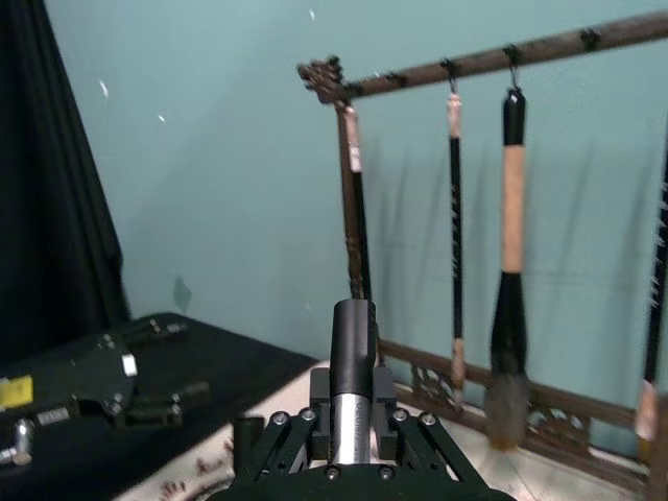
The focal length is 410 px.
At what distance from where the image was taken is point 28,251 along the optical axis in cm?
79.6

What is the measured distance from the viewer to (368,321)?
174 millimetres

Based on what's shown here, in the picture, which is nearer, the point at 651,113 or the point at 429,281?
the point at 651,113

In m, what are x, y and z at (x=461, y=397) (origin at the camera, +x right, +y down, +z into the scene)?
(0.113, 0.129, 0.362)

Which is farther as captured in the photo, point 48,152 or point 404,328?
point 48,152

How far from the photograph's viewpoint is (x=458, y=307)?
0.335 metres

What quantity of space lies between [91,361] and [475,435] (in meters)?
0.347

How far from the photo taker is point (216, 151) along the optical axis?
612 millimetres

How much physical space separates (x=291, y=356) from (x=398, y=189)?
26.7cm

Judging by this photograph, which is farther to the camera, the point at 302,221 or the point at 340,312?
the point at 302,221

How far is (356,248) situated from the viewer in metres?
0.388

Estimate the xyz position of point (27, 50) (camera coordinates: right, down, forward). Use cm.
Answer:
(-55.0, -36.1, 72.7)

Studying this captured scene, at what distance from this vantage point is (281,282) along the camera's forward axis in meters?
0.612

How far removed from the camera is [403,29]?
0.410 m

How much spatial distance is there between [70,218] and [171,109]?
0.337m

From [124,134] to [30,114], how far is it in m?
0.195

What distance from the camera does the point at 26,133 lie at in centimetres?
76.7
